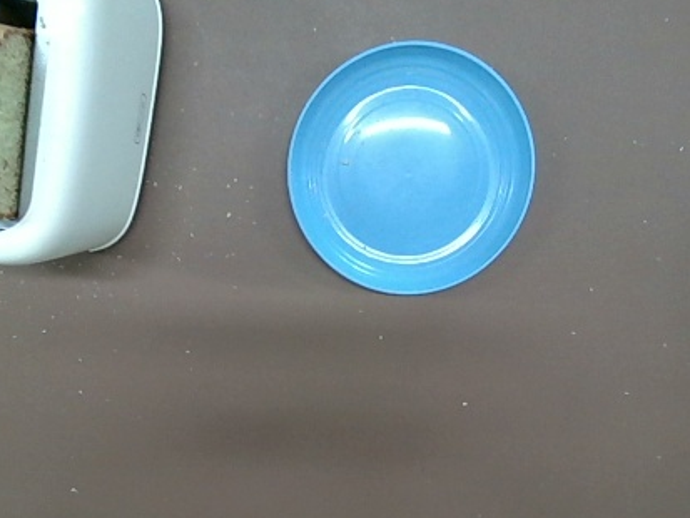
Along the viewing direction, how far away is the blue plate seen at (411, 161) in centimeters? Roughly 53.4 centimetres from the viewpoint.
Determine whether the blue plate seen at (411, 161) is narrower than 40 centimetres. yes
